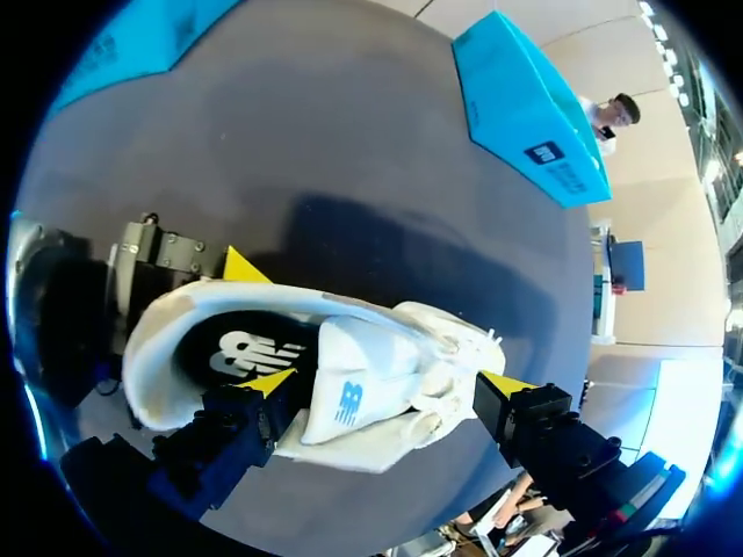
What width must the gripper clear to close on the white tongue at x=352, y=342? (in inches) I'd say 0.9 inches.
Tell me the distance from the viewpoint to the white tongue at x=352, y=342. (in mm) It's 109 millimetres away.
